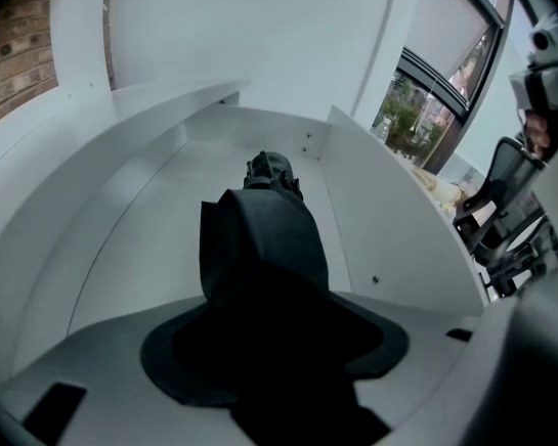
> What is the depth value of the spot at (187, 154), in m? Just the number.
0.247
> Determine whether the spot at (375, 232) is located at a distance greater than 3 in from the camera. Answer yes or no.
yes
